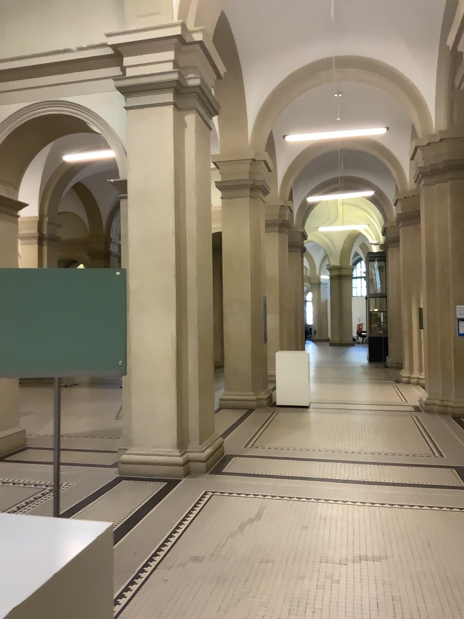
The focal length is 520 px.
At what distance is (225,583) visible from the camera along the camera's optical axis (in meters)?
3.15

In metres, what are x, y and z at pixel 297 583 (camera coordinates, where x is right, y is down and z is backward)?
(0.40, 1.70, -3.14)

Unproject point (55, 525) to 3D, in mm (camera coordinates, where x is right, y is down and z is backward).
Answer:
(-516, 653, -1522)

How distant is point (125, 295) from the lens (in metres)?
2.00

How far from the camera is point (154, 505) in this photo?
438 centimetres

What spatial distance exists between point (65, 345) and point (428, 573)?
9.06 ft

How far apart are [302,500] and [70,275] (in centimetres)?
339

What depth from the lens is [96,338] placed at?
1933 millimetres

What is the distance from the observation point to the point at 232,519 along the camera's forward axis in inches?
162

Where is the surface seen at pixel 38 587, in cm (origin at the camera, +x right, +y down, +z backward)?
(-46, 68, -123)

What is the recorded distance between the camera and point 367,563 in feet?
11.1

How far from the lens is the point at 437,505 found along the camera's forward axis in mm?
4367

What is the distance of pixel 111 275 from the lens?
195cm

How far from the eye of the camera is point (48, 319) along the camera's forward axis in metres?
1.92
